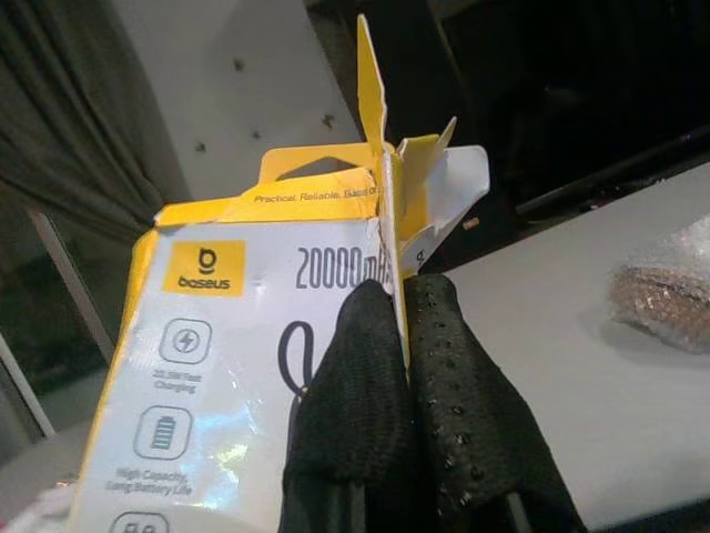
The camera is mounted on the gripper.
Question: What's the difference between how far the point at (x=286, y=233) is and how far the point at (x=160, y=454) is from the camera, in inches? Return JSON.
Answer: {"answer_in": 1.0}

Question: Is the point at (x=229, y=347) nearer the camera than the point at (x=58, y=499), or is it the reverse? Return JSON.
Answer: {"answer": "point at (x=229, y=347)"}

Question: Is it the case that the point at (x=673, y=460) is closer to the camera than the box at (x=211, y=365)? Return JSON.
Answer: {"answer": false}

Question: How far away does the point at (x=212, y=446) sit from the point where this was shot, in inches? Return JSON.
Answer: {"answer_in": 4.7}

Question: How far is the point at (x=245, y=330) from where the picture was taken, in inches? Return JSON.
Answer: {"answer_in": 5.3}

